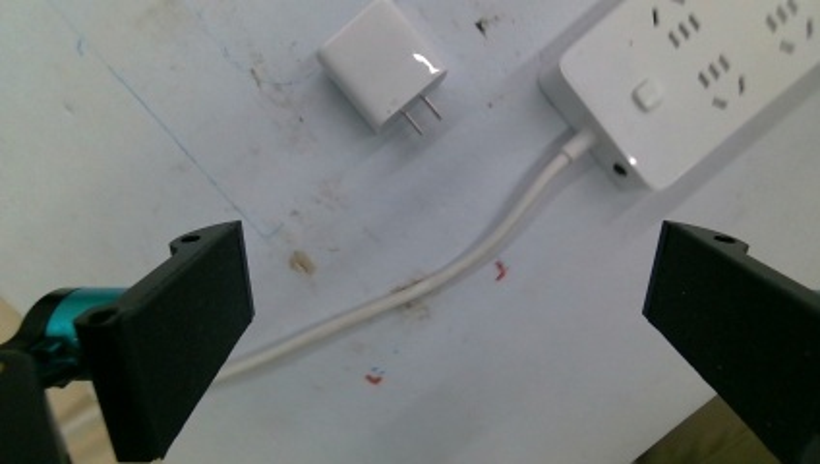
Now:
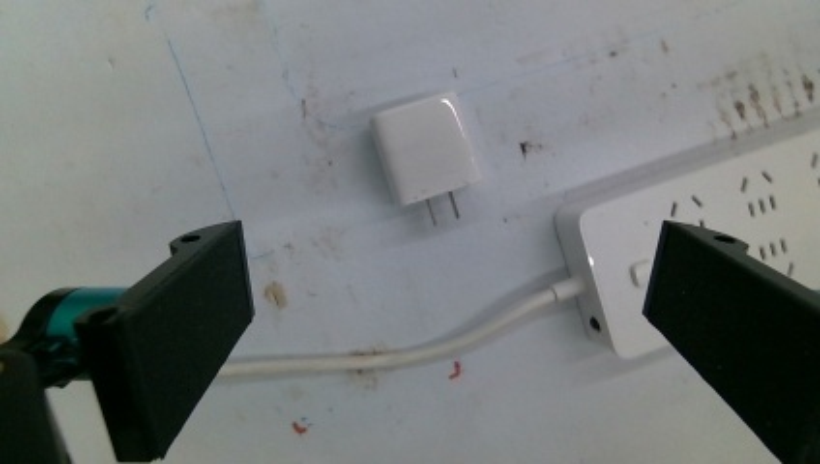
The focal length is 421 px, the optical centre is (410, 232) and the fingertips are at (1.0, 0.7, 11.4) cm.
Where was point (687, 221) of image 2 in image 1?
[674, 23]
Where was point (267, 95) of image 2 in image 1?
[217, 79]
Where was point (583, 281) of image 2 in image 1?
[591, 132]
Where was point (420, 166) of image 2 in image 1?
[381, 79]
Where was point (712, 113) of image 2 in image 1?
out of view
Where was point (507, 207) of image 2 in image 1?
[487, 92]
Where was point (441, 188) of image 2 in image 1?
[410, 93]
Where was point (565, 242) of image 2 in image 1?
[558, 102]
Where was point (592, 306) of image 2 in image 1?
[610, 153]
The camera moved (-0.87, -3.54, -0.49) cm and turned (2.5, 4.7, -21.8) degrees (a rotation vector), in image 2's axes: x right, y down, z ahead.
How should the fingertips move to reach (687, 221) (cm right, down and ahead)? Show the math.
Match in image 1: (674, 23)
Lens distortion: small
With the camera's turn undone = (674, 23) rotated by (-2.5, -4.7, 21.8) degrees = (676, 153)
Shift in y = 153 - 221 = -68 px
Pixels from centre = 153 - 232 = -79 px
Depth = (focal length · move down - pixels from centre · move ahead) / shift = (421 · (-3.54) - (-79) · (-0.49)) / (-68) = (-1490.34 - 38.71) / (-68) = -1529.05 / (-68) = 22.5 cm
Right of the camera ≈ 15.0 cm
Down from the camera ≈ -0.6 cm
From the fingertips = (right, down, depth) - fingertips = (15.0, -0.6, 22.5) - (1.0, 0.7, 11.4) = (14.0, -1.3, 11.1) cm
Between the fingers? no
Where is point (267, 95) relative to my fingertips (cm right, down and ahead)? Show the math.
Match in image 1: (217, 79)
Lens distortion: small
With the camera's turn undone = (217, 79) rotated by (-2.5, -4.7, 21.8) degrees = (248, 26)
Shift in y = 26 - 95 = -69 px
Pixels from centre = 26 - 232 = -206 px
Depth = (focal length · move down - pixels from centre · move ahead) / shift = (421 · (-3.54) - (-206) · (-0.49)) / (-69) = (-1490.34 - 100.94) / (-69) = -1591.28 / (-69) = 23.1 cm
Right of the camera = (x - centre x) · depth / focal length = (267 - 410) · 23.1 / 421 = -7.8 cm
Down from the camera = (y - centre y) · depth / focal length = (95 - 232) · 23.1 / 421 = -7.5 cm
From the fingertips = (right, down, depth) - fingertips = (-7.8, -7.5, 23.1) - (1.0, 0.7, 11.4) = (-8.8, -8.2, 11.7) cm
Between the fingers? no
